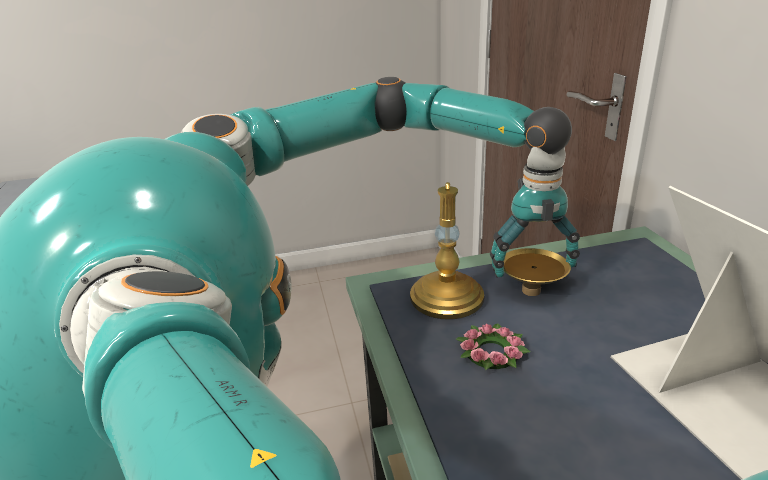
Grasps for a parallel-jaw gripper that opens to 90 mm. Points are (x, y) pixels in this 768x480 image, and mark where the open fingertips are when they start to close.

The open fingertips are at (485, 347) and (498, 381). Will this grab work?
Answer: Yes

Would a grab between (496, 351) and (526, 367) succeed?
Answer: Yes

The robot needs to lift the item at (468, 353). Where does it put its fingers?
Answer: [[486, 349], [511, 376]]

